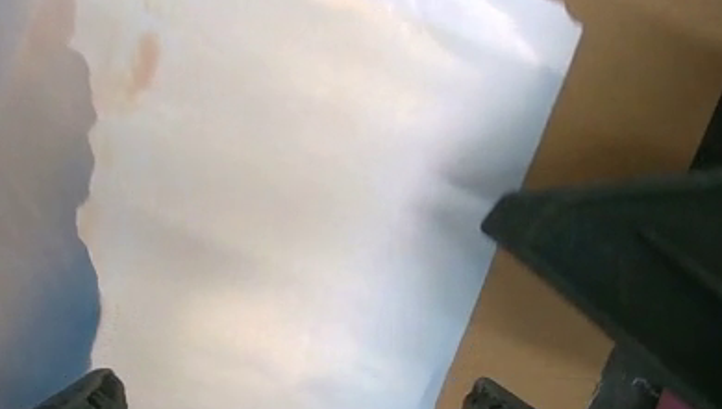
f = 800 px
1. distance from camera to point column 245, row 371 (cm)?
Roughly 23.0 centimeters
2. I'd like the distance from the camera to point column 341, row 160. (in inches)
Roughly 8.8 inches
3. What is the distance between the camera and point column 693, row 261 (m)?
Roughly 0.181 meters
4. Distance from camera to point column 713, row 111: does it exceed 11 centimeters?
Yes
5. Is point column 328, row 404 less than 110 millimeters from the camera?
No
